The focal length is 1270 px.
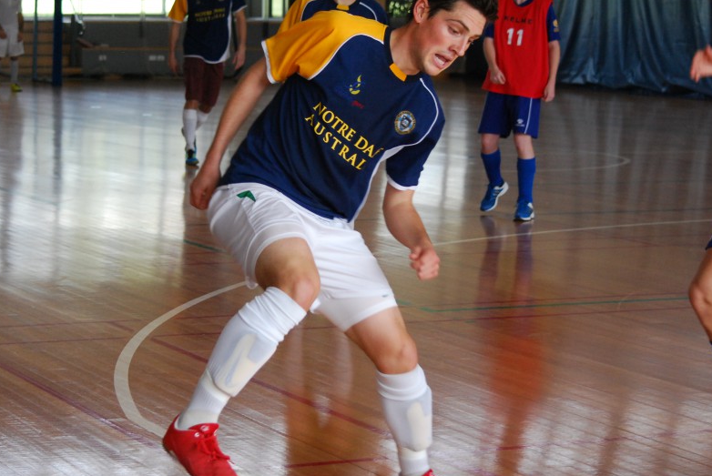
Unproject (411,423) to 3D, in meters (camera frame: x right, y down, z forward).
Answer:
(0.14, 0.48, 3.26)

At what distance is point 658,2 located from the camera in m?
22.8

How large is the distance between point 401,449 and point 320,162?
778 millimetres

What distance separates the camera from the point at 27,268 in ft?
20.8

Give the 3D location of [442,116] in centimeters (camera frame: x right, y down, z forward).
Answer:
(23, -32, 340)

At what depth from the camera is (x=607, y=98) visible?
21562mm

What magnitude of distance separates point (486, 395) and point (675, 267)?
9.62 feet

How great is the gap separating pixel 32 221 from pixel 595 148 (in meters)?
7.23

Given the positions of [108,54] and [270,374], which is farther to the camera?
[108,54]

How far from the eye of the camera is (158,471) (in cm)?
351

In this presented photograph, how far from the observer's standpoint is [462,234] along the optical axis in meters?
7.92

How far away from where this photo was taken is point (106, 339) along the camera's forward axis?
4999 mm

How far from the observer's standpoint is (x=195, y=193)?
3.29 meters

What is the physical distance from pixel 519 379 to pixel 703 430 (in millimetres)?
741

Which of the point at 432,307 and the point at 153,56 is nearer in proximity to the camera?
the point at 432,307

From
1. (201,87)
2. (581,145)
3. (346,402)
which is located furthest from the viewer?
(581,145)

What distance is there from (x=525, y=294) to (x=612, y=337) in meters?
0.87

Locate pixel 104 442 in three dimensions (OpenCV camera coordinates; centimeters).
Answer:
(-74, 60, 373)

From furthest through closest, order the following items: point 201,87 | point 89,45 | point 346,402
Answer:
point 89,45
point 201,87
point 346,402

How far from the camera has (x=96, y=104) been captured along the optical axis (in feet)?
56.7

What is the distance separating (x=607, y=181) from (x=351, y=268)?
25.8ft

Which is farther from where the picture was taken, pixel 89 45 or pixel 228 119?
pixel 89 45

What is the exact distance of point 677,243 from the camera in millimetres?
7814
